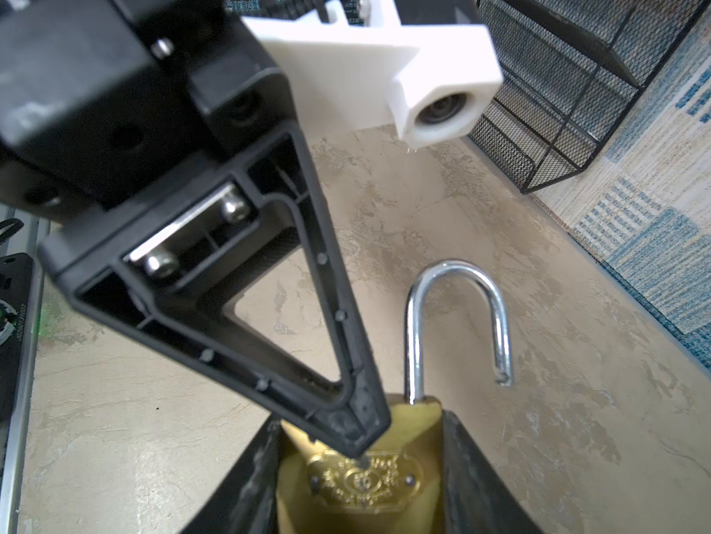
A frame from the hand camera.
Tell me the distance from the camera to the point at (262,130).
(A) 4.8 centimetres
(B) 10.4 centimetres
(C) 7.1 centimetres
Answer:
C
What is the depth value of the point at (532,229)?
(A) 31.9 centimetres
(B) 73.8 centimetres
(C) 112.2 centimetres
(D) 48.5 centimetres
Answer:
D
Find the real distance, not the image one, between the point at (262,130) and the point at (532,229).
(A) 51.9 centimetres
(B) 28.1 centimetres
Answer:
A
How far away does the point at (648,190) sit from the point where this was shot?
(A) 40.1 centimetres
(B) 190.0 centimetres
(C) 87.3 centimetres
Answer:
A
Report the depth value at the point at (517,317).
(A) 20.2 centimetres
(B) 76.3 centimetres
(C) 10.4 centimetres
(D) 39.3 centimetres
Answer:
D
Next, the distance between the point at (546,240) and the point at (84,499).
(A) 62.1 centimetres
(B) 40.1 centimetres
Answer:
A
